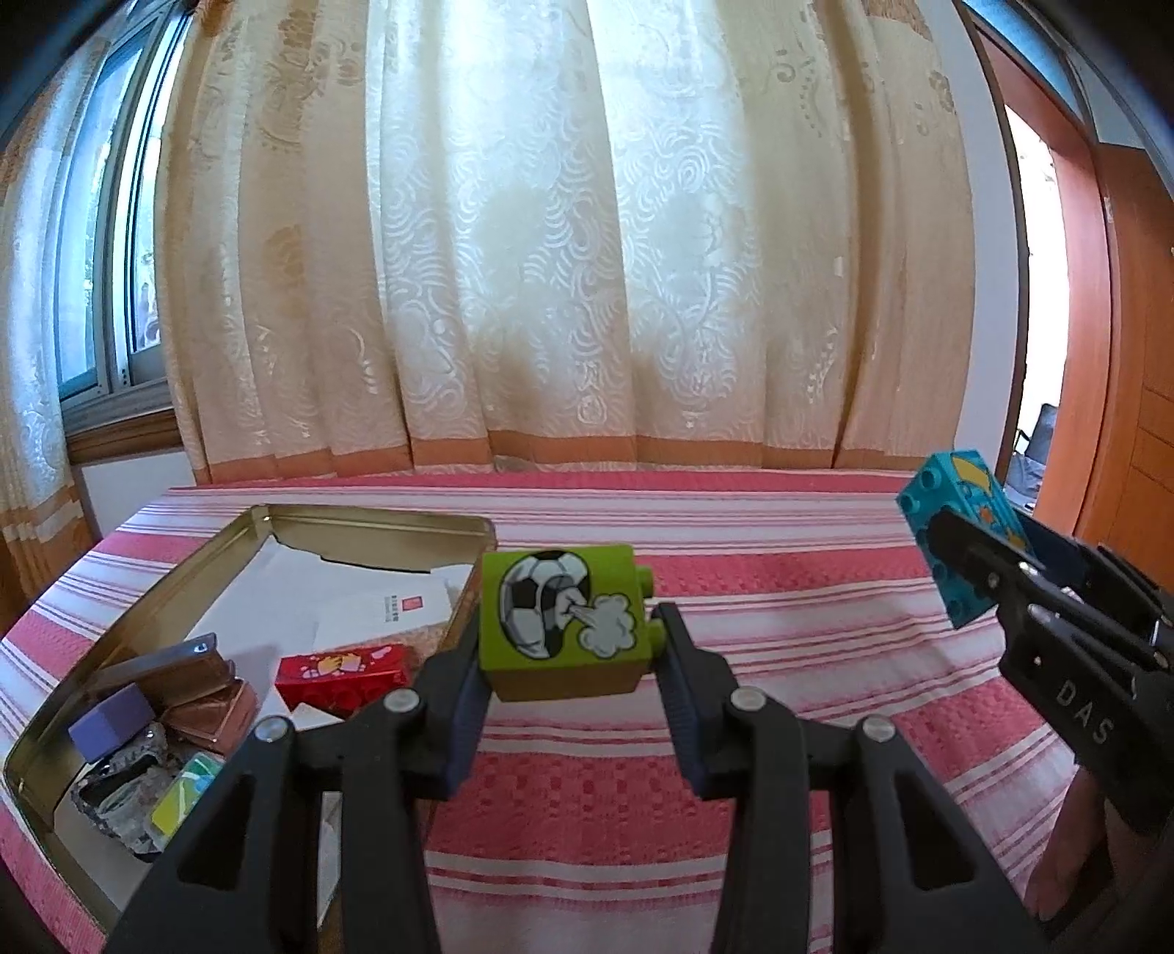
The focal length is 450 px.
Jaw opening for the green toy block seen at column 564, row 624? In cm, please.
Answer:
Approximately 3.8 centimetres
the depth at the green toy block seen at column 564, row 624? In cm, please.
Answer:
Approximately 9.8 centimetres
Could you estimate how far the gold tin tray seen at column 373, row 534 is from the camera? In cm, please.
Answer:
Approximately 28.5 centimetres
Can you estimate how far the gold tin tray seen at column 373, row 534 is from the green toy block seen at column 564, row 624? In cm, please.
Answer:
Approximately 23.1 centimetres
